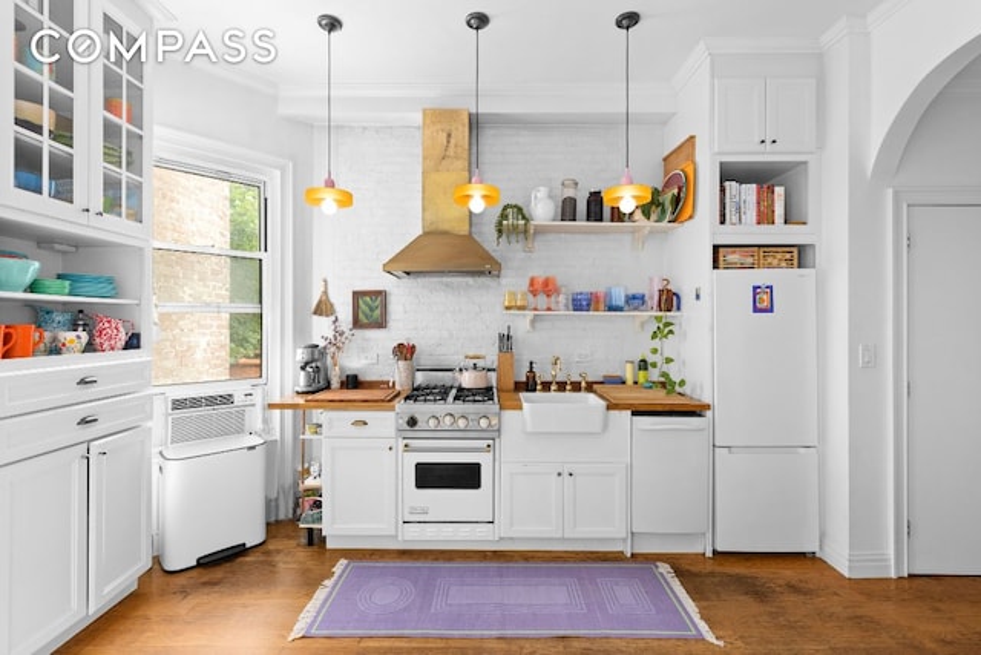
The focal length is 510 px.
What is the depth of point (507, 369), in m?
3.87
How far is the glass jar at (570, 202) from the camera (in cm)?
377.0
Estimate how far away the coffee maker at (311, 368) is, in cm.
366.4
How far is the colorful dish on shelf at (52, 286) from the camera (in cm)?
226.2
